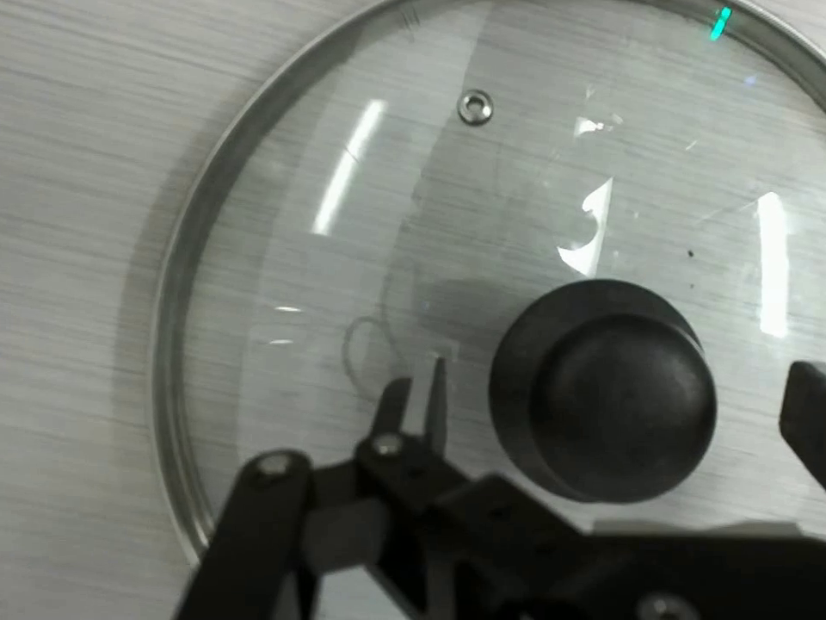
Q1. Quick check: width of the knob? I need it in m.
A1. 0.060 m.

